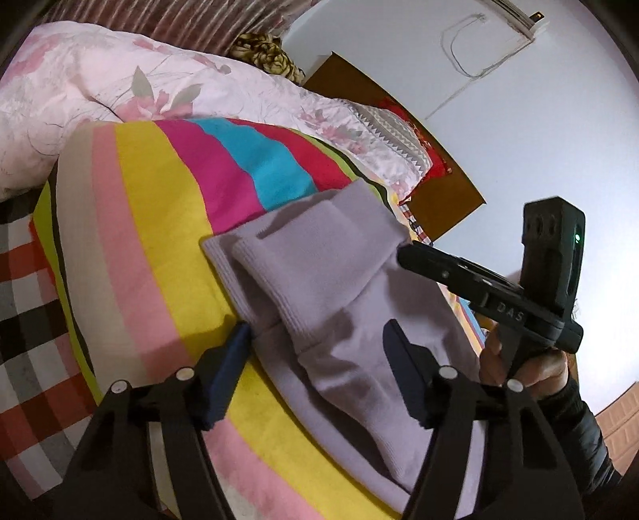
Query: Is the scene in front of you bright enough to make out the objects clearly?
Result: Yes, the scene is well lit and the main objects are easy to make out.
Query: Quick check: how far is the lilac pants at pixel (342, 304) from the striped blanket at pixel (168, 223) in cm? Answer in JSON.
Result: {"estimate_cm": 10.0}
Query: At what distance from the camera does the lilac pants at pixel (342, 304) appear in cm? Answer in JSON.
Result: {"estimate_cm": 12.4}
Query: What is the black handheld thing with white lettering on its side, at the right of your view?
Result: It is another gripper device, held in a person's hand.
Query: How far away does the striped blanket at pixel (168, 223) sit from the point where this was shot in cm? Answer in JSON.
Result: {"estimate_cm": 11.0}
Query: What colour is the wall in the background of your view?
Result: White, with a slight bluish tint
